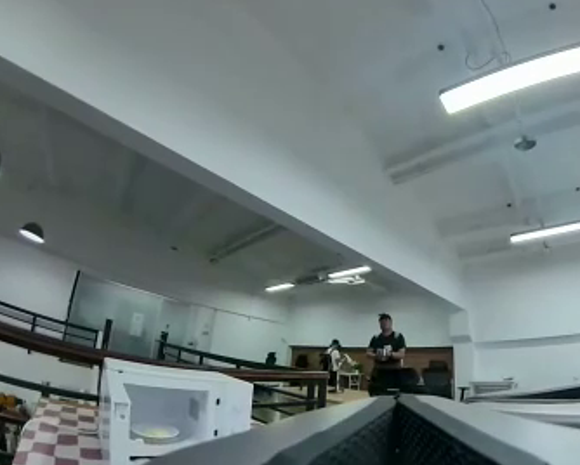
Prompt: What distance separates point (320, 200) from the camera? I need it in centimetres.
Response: Roughly 241.0 centimetres.

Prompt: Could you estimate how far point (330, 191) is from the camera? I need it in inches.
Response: 99.4 inches, roughly.

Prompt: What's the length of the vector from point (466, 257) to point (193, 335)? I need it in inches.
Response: Roughly 249.4 inches.

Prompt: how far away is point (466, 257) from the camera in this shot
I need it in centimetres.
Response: Maybe 433.3 centimetres.

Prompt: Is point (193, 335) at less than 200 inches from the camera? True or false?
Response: False.

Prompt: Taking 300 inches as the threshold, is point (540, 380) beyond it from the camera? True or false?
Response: False.

